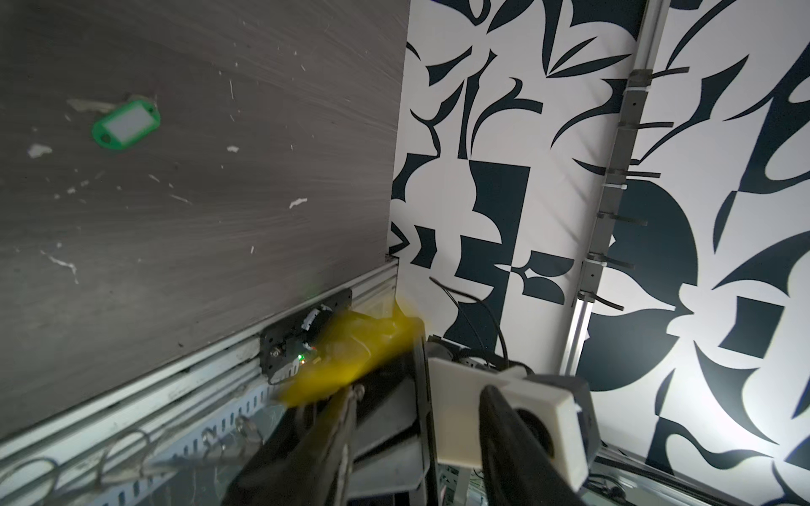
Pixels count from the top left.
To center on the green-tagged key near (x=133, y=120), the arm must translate left.
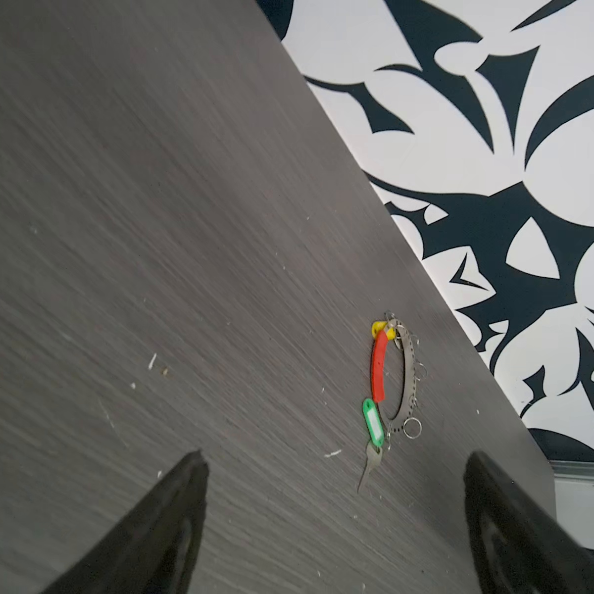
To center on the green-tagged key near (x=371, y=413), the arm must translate right.
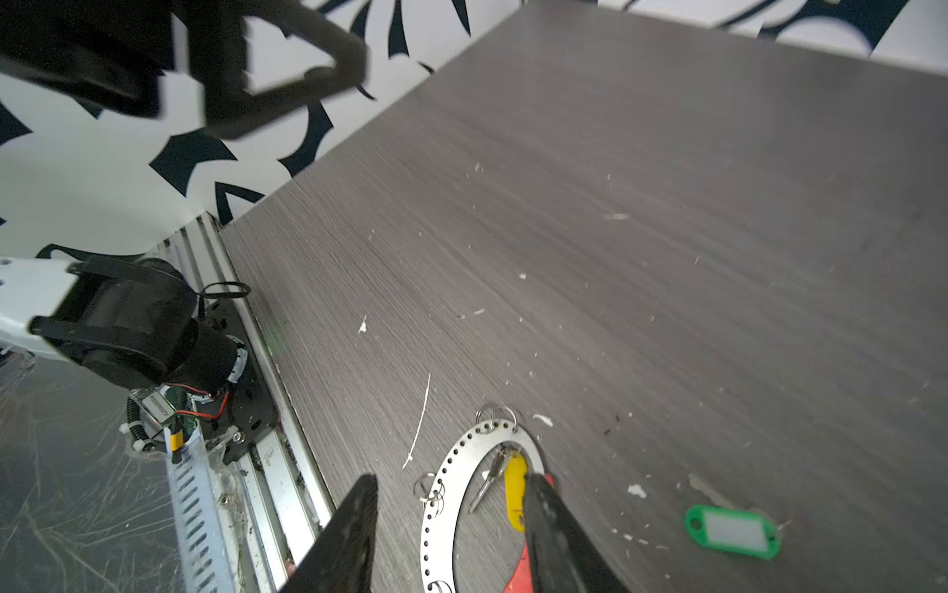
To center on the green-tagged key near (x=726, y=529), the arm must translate right.
